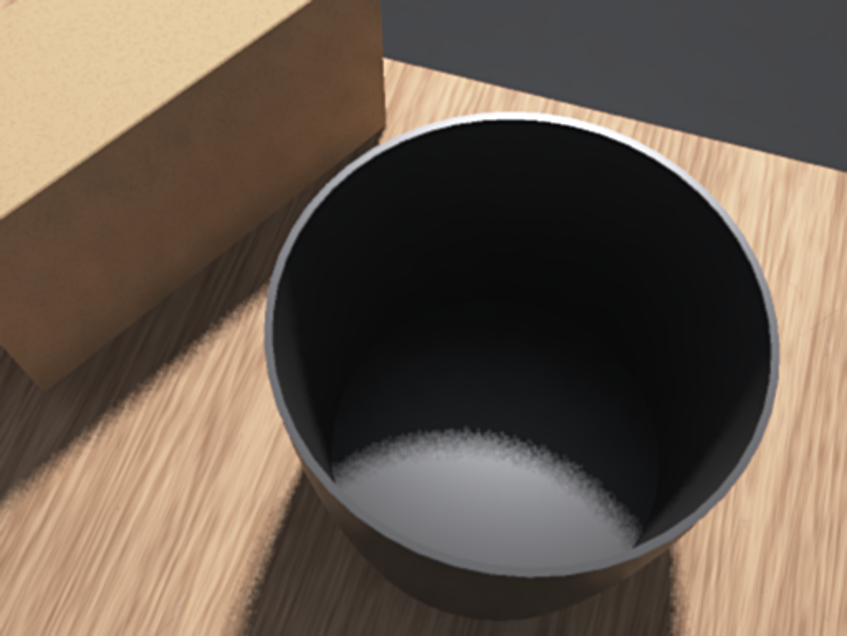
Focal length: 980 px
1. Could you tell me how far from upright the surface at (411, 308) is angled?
7°
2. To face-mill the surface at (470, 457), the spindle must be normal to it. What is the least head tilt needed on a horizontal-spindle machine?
90°
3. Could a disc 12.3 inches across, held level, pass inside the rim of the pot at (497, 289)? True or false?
False
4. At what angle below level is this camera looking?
63°
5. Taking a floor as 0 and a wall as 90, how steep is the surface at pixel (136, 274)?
90°
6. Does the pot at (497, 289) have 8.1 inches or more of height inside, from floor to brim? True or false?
False
